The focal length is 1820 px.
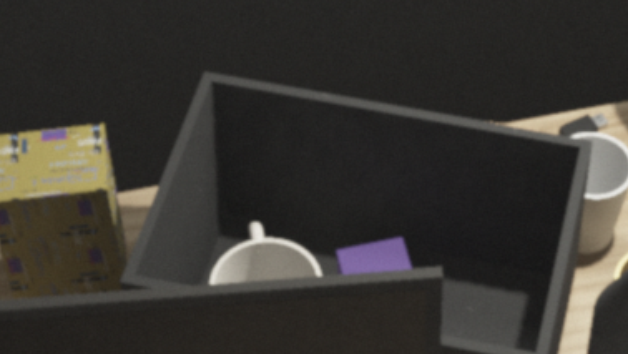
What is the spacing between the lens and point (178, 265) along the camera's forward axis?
1399mm

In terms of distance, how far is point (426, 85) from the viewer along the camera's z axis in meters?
2.065

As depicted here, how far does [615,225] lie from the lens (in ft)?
4.839

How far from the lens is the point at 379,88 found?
205.3 centimetres

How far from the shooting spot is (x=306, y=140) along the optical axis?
4.659ft

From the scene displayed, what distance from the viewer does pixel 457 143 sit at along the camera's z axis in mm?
1375

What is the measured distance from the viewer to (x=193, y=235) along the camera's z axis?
1.427m

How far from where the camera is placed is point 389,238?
58.77 inches

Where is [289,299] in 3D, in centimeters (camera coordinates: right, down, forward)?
(-1.3, 6.5, 97.4)

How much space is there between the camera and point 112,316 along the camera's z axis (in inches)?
38.38
